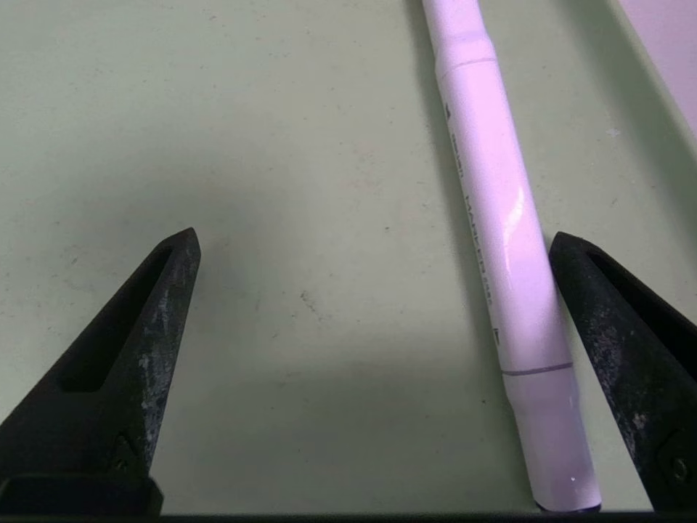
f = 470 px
Operator: is the camera less than 20 centimetres away from the spot at <370, 349>
Answer yes or no.
Robot: yes
Operator: Order the spot at <292, 86> and the spot at <510, 176> by distance to the camera: which is closest?
Robot: spot at <510, 176>
Operator: Checking: how far is the spot at <375, 426> from my camera right now in cm? Leave out the unit.
Robot: 12.3
Operator: Estimate the distance between the camera and the spot at <323, 465>. Use cm. Leave out the unit.
Robot: 12.2
